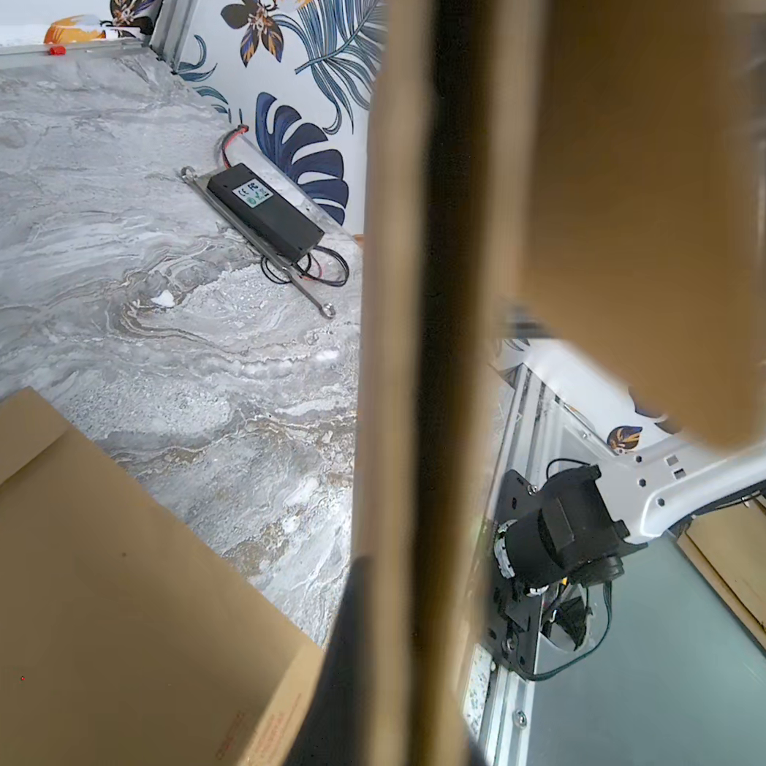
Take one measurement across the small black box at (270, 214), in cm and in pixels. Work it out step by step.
Real size ≈ 14.1 cm
Endpoints: (223, 171), (309, 251)
Apparent size = √((309 - 223)² + (251 - 171)²) = 117 px
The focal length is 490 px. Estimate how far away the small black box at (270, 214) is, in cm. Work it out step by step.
Distance from the camera = focal length × real size / apparent size = 490 × 14.1 / 117 = 59.1 cm
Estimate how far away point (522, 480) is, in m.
0.603
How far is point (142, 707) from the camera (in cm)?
29.9
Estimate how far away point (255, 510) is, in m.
0.411
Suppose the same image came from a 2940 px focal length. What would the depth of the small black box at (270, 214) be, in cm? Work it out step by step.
Distance from the camera = focal length × real size / apparent size = 2940 × 14.1 / 117 = 354.3 cm
